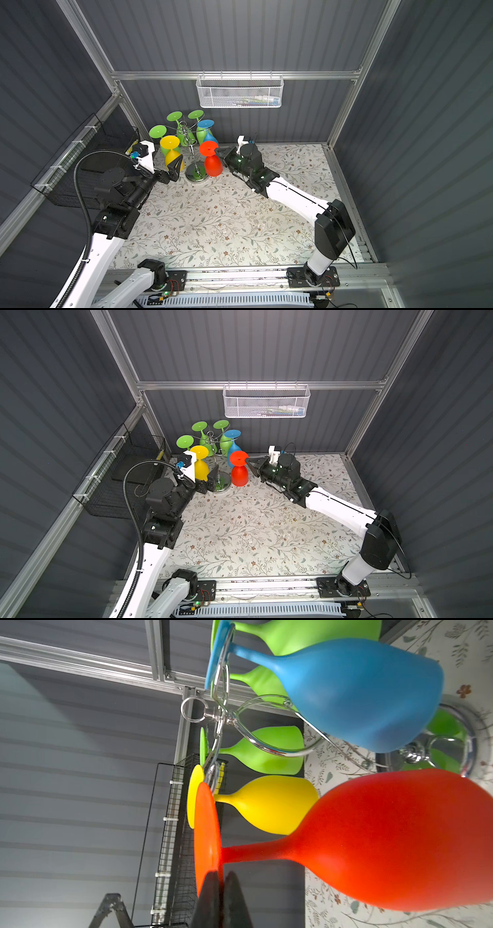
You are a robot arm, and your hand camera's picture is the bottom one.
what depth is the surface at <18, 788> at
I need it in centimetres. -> 49.3 cm.
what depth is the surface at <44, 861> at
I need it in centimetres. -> 49.2 cm.
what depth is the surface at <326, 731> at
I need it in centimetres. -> 20.7 cm.
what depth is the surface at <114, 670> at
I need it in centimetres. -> 58.4 cm.
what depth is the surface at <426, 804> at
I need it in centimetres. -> 13.6 cm.
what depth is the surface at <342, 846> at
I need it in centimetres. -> 12.8 cm.
